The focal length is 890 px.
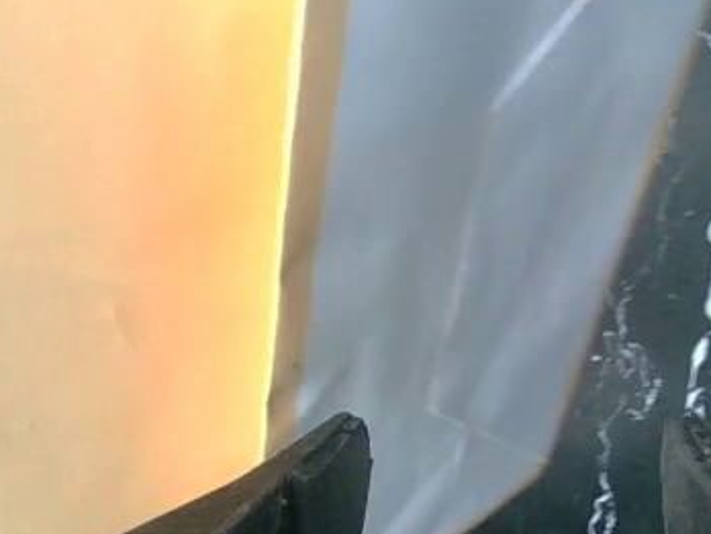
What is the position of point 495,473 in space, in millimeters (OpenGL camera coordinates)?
(61, -91, -384)

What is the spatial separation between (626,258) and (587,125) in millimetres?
58

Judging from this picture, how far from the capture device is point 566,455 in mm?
371

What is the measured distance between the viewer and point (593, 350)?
1.193 feet

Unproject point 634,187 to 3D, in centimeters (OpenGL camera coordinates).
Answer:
(11.4, 3.3, -35.3)

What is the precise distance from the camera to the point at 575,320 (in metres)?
0.364

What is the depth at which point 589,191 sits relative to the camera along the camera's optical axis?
0.347 m

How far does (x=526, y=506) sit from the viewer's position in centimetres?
38.6

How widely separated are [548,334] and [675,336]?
54mm

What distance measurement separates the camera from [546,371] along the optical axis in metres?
0.368

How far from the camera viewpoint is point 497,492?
39.1 centimetres

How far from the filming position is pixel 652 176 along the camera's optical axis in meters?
0.347

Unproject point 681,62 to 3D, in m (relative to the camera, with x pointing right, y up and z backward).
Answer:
(0.129, 0.082, -0.340)

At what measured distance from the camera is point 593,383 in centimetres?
36.2

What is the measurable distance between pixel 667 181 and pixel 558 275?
0.058 m
